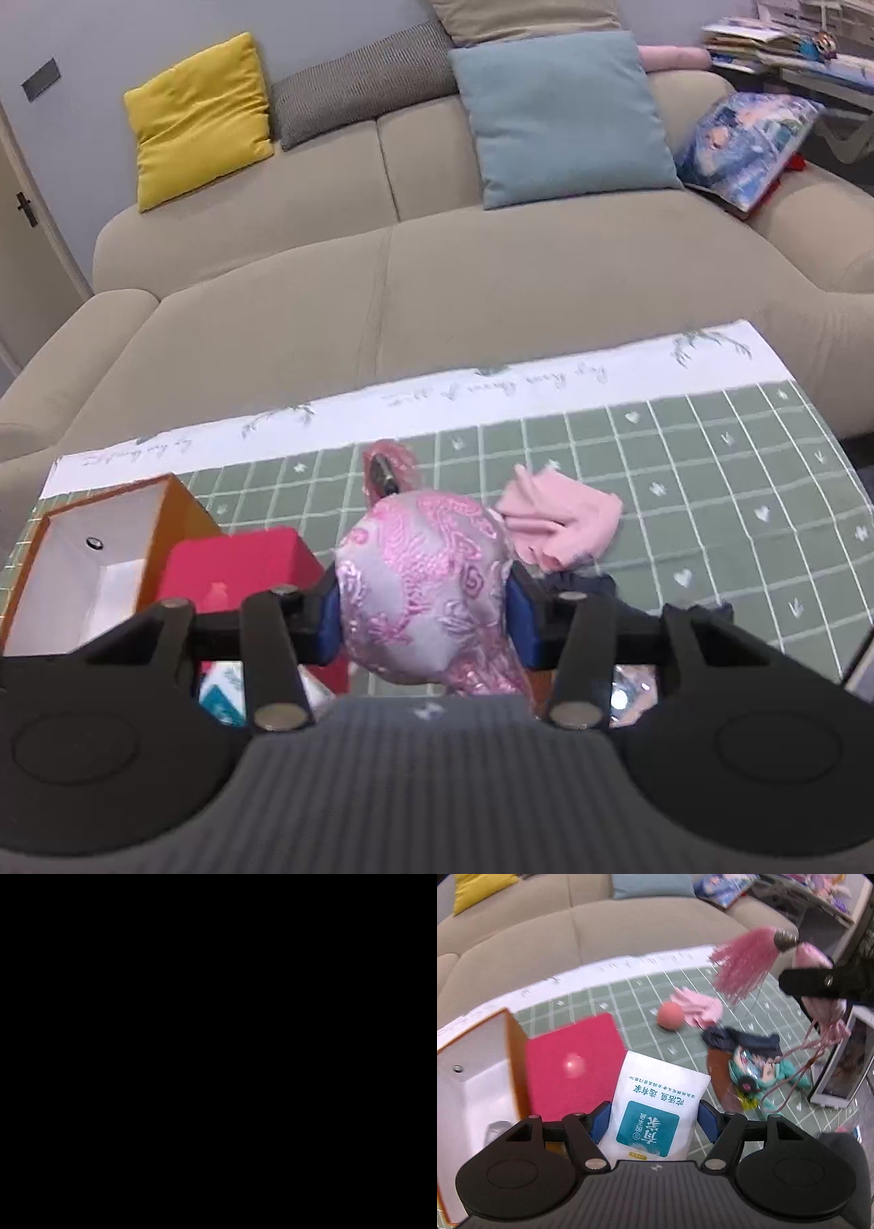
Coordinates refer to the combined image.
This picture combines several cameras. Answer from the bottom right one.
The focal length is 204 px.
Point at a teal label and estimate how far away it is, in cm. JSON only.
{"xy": [648, 1129], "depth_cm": 13.3}
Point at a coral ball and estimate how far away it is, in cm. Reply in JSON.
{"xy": [671, 1016], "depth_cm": 37.5}
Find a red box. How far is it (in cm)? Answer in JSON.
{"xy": [573, 1063], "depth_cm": 21.8}
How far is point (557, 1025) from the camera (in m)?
0.394
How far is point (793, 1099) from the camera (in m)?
0.335
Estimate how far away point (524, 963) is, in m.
0.522
